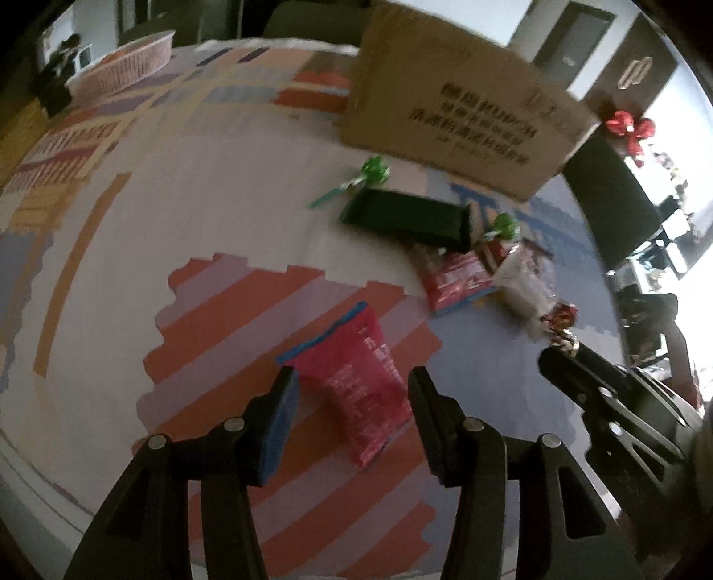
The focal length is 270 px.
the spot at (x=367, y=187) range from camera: 20cm.
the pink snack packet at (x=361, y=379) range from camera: 13cm.
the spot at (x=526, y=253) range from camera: 21cm.
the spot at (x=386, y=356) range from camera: 14cm.
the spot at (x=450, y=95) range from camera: 17cm.
